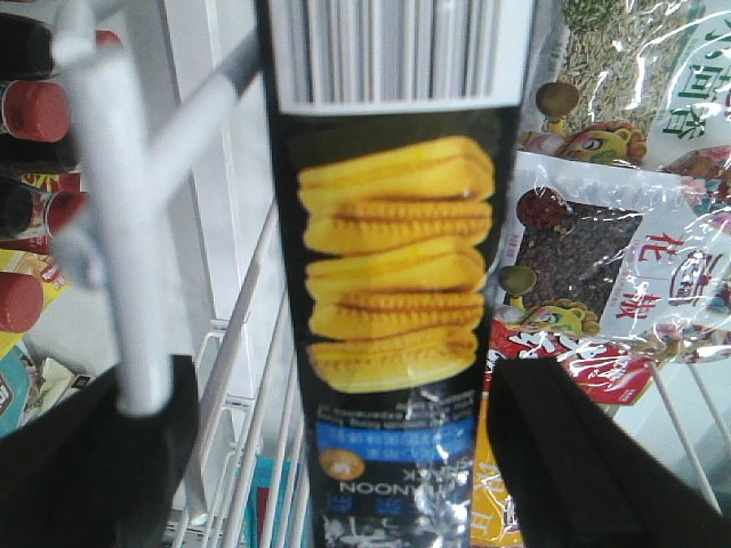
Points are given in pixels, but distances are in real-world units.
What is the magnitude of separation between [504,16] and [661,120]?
0.313m

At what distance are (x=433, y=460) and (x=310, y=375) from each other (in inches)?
1.14

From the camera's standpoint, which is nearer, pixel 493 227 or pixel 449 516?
pixel 493 227

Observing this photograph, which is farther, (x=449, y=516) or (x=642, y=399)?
(x=642, y=399)

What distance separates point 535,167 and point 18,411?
0.559 meters

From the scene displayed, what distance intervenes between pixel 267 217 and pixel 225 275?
0.091 m

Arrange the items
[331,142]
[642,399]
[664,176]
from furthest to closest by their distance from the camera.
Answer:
[642,399], [664,176], [331,142]

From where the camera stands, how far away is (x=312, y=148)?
0.248ft

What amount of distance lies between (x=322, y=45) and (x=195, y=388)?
0.066m

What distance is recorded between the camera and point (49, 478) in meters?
0.076

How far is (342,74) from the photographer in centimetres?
7.1

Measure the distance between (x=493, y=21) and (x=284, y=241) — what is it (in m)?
0.042

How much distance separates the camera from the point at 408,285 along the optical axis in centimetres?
8.7

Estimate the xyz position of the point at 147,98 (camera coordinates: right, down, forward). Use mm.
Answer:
(-155, -118, 430)

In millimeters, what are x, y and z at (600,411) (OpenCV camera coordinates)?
(40, 26, 93)

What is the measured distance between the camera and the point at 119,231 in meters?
0.071

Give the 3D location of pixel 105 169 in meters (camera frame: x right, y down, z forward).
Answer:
(-0.029, -0.010, 0.067)

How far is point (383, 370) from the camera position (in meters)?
0.093

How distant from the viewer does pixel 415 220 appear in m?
0.081

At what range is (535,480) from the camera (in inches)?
3.45

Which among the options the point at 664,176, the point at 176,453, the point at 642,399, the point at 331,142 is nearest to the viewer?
the point at 331,142

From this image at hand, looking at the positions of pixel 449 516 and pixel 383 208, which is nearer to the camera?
pixel 383 208

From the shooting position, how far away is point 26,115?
28.8 centimetres
